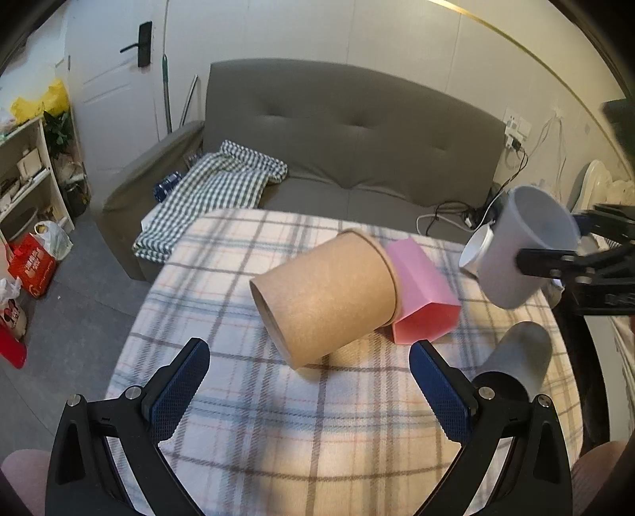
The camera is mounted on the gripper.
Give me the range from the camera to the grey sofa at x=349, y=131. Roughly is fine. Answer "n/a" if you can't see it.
72cm.

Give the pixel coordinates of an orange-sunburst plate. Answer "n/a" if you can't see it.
n/a

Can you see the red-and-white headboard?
no

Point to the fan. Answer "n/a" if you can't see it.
n/a

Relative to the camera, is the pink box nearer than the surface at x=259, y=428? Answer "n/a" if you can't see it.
no

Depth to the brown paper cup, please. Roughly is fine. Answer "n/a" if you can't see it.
Close to 15cm.

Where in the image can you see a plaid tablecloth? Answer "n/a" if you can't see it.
x=278, y=417

